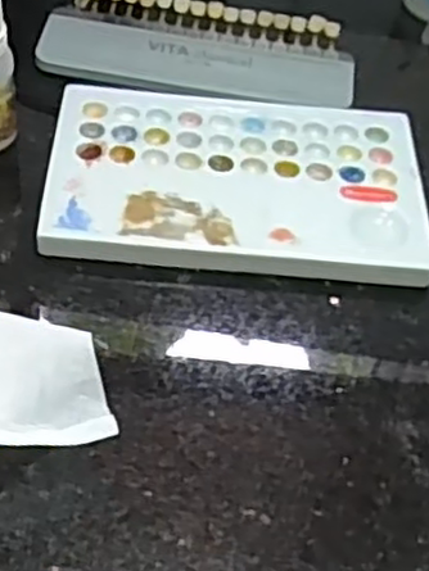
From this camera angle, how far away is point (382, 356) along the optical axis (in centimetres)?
31.6

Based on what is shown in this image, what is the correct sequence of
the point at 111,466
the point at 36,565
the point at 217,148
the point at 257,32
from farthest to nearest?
the point at 257,32 > the point at 217,148 > the point at 111,466 > the point at 36,565

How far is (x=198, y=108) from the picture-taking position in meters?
0.38

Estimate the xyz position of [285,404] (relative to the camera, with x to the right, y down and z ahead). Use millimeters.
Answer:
(25, 42, 297)

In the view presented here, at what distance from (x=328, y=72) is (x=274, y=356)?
6.57 inches

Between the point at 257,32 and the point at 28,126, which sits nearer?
the point at 28,126

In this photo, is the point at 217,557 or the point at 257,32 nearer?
the point at 217,557

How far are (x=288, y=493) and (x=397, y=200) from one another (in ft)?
0.46

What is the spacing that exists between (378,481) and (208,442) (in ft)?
0.19

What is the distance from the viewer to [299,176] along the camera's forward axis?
1.182 feet

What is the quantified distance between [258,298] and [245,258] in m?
0.02

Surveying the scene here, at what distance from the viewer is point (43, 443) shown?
247 mm

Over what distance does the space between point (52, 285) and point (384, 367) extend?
4.99 inches

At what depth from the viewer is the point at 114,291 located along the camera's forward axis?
32.0cm

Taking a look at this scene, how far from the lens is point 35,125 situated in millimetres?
381

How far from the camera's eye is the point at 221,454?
27.9 cm

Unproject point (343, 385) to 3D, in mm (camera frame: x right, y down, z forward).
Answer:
(46, 36, 305)

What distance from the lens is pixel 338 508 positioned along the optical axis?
0.27 metres

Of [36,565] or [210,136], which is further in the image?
[210,136]

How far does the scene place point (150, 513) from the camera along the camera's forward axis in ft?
0.86

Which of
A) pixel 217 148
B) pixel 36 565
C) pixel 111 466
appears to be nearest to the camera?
pixel 36 565

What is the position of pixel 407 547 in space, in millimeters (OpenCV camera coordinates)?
(61, 83, 267)

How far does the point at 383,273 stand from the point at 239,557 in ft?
0.43
